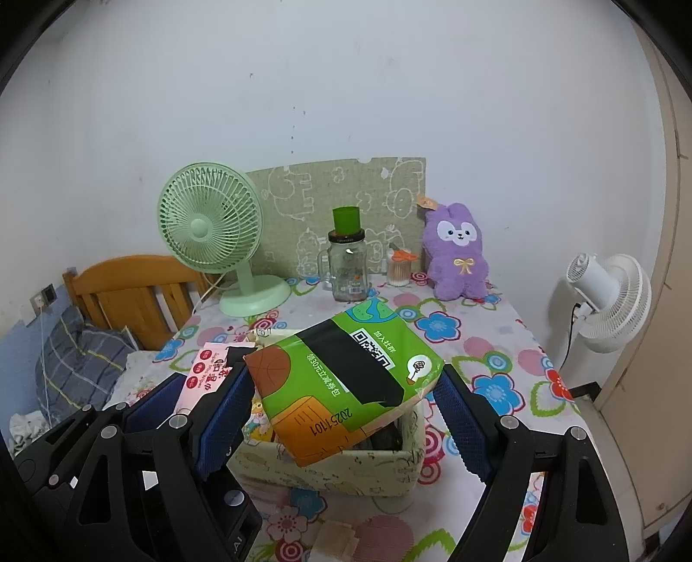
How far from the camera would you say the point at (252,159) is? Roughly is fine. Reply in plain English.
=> 22 in.
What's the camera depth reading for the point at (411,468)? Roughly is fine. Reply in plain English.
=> Around 7 in.
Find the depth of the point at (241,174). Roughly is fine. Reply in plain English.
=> Its depth is about 15 in.
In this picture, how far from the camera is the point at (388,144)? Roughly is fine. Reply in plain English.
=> I'd estimate 21 in.
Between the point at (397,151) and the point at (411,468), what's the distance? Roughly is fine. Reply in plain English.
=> ~23 in
